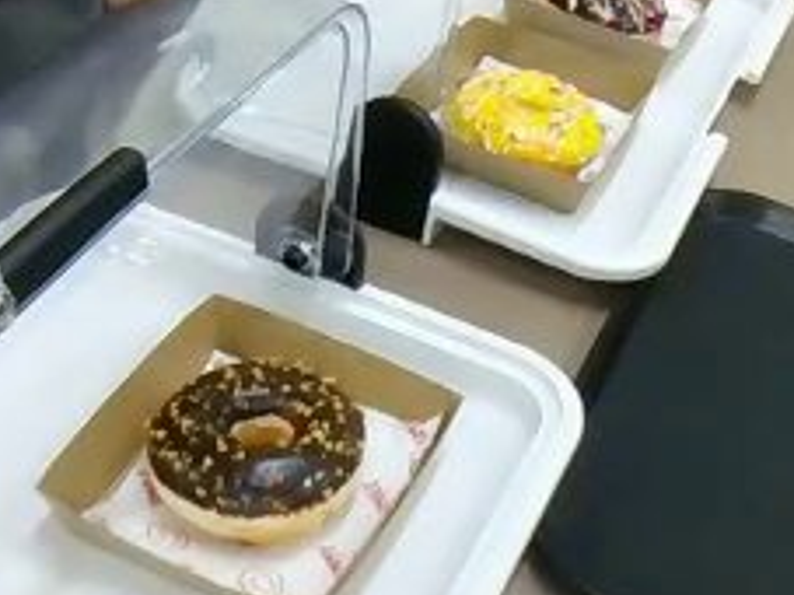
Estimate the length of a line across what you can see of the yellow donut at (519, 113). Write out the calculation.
True span ≈ 8.9 cm
Edge pixels: (451, 99), (599, 129)
Span in the image = √((599 − 451)² + (129 − 99)²) = 151 px
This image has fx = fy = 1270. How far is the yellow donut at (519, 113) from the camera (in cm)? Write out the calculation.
Distance from the camera = focal length × true span ÷ span in the image = 1270 × 8.9 ÷ 151 = 74.9 cm
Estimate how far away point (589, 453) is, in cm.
60.2
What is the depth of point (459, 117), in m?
0.725
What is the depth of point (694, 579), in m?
0.561
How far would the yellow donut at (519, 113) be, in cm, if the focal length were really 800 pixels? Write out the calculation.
Distance from the camera = focal length × true span ÷ span in the image = 800 × 8.9 ÷ 151 = 47.2 cm
